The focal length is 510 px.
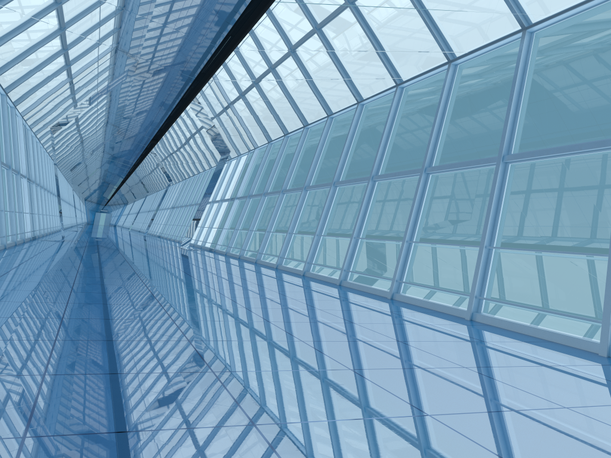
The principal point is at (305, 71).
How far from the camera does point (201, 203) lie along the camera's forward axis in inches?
910

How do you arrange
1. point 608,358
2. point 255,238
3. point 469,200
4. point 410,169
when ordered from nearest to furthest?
1. point 608,358
2. point 255,238
3. point 410,169
4. point 469,200

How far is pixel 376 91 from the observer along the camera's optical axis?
12.5 metres

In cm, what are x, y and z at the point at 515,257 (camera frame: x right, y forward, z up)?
(1820, 4383, -1612)

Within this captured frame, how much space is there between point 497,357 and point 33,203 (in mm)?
19431

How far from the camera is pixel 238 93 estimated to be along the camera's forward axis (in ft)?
36.1

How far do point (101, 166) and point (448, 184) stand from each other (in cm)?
2736

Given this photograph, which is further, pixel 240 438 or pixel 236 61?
pixel 236 61

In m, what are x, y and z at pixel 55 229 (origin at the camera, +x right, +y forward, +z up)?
(-9.62, 19.46, -6.10)

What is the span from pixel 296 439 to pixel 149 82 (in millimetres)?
8997

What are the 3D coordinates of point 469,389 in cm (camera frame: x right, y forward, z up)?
(109, 337, -212)

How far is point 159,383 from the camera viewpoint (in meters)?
3.00

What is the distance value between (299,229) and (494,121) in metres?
24.8

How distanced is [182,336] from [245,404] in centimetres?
179

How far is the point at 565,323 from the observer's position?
4402cm

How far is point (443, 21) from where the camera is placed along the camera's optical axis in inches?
298

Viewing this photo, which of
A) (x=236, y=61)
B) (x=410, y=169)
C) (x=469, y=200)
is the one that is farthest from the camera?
(x=469, y=200)

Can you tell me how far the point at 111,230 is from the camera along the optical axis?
165ft

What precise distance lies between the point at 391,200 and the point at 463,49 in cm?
3011

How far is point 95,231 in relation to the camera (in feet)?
131

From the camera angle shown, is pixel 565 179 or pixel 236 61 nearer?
pixel 236 61

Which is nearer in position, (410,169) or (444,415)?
(444,415)

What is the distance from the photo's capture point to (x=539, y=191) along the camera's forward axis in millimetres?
46930
